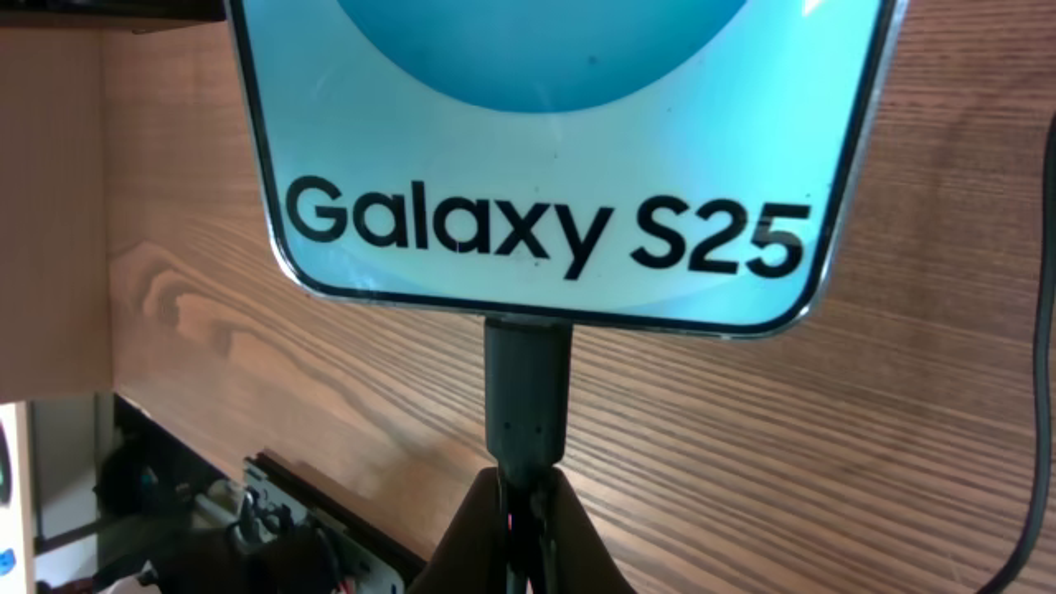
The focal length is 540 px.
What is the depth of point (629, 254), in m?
0.064
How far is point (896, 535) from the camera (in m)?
0.246
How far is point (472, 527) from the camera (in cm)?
6.9
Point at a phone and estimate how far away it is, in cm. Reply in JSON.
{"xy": [573, 159], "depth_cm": 6.1}
